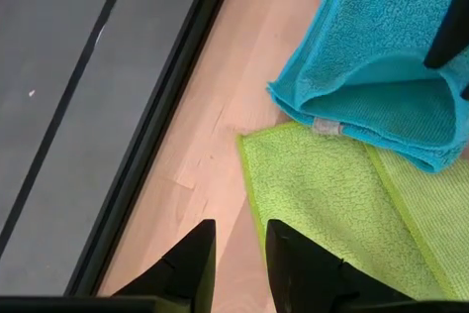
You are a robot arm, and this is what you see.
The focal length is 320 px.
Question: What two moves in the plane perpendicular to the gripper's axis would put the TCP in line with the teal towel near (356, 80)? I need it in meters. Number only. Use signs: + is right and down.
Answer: +0.096, -0.045

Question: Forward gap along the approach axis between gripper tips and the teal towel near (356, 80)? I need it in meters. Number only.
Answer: 0.153

